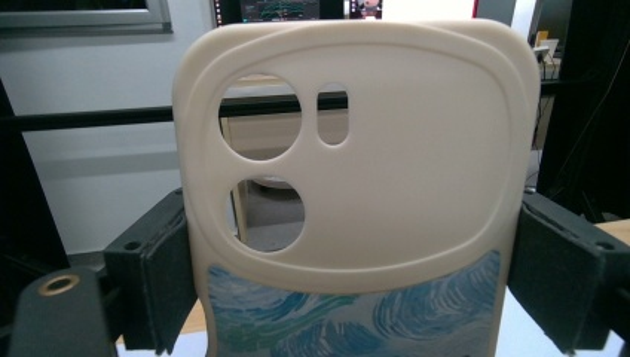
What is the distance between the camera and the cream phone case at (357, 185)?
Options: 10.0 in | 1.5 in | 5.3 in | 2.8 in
2.8 in
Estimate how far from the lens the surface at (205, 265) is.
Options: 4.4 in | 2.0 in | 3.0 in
3.0 in
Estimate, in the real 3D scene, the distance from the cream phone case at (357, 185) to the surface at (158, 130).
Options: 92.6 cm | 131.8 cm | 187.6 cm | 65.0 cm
131.8 cm
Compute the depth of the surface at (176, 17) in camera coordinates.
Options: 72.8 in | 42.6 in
42.6 in
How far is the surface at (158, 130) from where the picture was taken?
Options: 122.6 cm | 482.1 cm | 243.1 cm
122.6 cm
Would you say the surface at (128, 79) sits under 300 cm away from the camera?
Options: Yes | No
Yes
